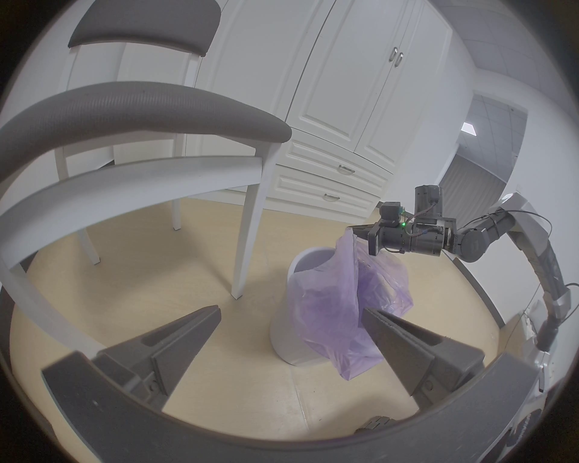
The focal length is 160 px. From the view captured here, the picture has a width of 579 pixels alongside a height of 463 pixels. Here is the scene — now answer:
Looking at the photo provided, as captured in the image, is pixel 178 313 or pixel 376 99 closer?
pixel 178 313

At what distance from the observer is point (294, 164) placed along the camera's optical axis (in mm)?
731

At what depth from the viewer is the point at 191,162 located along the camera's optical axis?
12.7 cm

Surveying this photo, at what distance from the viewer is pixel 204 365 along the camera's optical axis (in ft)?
0.844

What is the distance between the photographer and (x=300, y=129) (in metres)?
0.626

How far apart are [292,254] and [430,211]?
0.522 m

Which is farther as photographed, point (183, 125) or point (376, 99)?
point (376, 99)

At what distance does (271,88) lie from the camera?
49.1cm

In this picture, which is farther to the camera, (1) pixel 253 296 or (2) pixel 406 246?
(1) pixel 253 296

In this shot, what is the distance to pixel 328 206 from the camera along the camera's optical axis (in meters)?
0.958

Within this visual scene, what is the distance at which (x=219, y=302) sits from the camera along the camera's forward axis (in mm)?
398

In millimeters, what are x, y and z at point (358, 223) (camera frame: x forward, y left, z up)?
(1144, -531, 68)

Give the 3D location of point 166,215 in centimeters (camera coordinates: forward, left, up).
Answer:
(57.1, 53.5, 7.3)

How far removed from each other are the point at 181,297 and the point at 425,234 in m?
0.587

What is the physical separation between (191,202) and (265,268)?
20.40 inches

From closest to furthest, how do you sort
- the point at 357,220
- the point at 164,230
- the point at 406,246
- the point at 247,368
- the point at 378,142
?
the point at 406,246 → the point at 247,368 → the point at 164,230 → the point at 378,142 → the point at 357,220

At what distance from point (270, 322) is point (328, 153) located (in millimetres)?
769

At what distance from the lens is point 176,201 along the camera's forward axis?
476 millimetres

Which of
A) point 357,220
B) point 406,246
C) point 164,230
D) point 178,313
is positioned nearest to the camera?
point 406,246

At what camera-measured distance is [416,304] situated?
63.2cm

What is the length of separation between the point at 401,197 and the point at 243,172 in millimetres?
2301

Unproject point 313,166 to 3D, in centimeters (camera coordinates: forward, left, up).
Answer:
(75.6, -12.4, 33.8)

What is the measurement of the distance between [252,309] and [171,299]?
0.767 feet
